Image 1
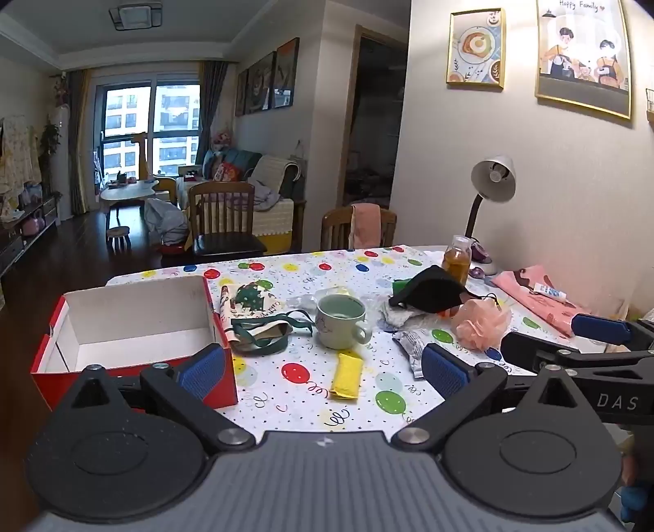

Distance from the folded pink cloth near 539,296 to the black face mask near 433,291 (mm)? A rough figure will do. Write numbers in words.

Four hundred eighty millimetres.

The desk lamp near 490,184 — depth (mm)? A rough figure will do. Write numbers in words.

Seven hundred sixty-six millimetres.

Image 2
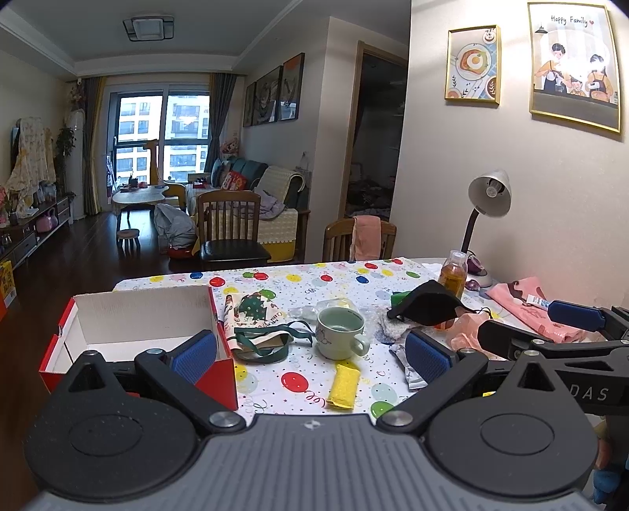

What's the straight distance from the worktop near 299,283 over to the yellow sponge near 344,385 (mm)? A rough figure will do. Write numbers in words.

Three hundred ninety-eight millimetres.

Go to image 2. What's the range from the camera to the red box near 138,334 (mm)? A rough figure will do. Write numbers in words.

Four hundred seventy-six millimetres.

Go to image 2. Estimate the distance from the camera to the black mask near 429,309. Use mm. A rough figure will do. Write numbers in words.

Five hundred eighty-nine millimetres.

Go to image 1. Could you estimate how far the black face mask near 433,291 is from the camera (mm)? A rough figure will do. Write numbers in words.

Five hundred ninety-nine millimetres.

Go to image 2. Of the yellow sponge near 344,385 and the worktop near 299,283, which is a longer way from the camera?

The worktop.

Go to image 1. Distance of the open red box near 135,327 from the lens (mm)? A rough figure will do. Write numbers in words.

Four hundred sixty-nine millimetres.

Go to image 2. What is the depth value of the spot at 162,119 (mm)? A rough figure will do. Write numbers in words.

Three thousand nine hundred seventy-five millimetres.

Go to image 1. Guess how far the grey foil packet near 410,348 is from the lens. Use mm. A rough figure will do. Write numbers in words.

Five hundred two millimetres.

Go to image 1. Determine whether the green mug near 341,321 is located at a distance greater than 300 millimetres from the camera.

Yep.

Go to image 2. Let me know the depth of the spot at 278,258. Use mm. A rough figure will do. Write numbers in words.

Two thousand two hundred ninety-three millimetres.

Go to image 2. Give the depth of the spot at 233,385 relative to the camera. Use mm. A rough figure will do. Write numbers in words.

Three hundred sixty-two millimetres.

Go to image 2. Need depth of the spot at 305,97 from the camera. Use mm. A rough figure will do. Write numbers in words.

Two thousand three hundred fourteen millimetres.

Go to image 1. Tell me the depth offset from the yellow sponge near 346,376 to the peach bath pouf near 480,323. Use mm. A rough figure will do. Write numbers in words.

Eighty-three millimetres.

